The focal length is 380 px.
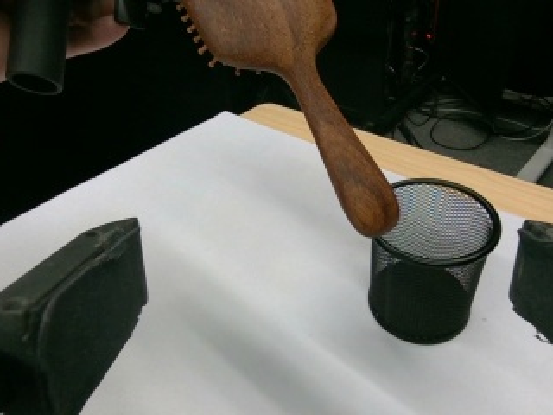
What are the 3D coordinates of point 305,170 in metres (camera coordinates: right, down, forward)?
(0.038, -0.049, 0.496)

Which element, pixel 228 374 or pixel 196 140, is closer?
pixel 228 374

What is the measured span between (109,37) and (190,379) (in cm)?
24.8

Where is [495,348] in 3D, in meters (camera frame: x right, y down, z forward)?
(0.166, 0.107, 0.277)

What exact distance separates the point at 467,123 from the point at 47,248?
5.888ft

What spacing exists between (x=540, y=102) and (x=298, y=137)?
5.427ft

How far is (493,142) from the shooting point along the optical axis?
1584mm

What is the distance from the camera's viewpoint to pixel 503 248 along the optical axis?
348 mm

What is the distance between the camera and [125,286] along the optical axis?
79 millimetres

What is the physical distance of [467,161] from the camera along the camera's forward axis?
1512 millimetres

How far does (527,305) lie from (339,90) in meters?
1.80

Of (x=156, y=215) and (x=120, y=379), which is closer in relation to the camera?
(x=120, y=379)

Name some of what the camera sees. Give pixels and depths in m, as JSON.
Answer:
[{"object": "brush", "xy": [308, 87], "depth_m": 0.202}, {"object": "cup", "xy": [434, 260], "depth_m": 0.230}]

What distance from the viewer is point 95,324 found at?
0.228 feet

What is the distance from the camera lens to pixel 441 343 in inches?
11.26

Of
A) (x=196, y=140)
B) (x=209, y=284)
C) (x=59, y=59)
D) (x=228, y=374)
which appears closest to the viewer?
(x=59, y=59)

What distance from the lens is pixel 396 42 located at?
1.70 meters

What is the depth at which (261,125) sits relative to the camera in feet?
2.00
